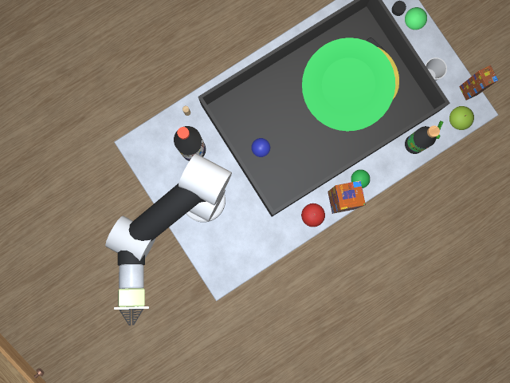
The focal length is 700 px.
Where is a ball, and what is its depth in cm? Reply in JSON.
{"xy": [362, 176], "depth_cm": 203.9}
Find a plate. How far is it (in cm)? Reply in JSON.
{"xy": [348, 84], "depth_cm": 203.1}
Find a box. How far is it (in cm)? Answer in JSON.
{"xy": [478, 82], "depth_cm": 196.9}
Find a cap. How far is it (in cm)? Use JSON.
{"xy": [398, 8], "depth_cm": 211.3}
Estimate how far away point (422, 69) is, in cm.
201.2
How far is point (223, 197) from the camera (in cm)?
205.5
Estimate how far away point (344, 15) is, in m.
2.08
